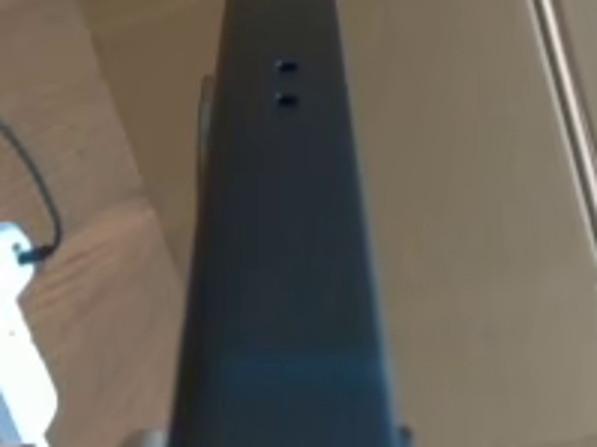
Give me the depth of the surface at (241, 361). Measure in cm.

7.8 cm.

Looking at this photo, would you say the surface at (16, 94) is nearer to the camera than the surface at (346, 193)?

No.

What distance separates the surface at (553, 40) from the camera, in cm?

90.6 cm.

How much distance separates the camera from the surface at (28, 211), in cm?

79.0 cm.

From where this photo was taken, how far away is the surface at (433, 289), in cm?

99.6 cm.

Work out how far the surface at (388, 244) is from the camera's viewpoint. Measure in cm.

99.1 cm.

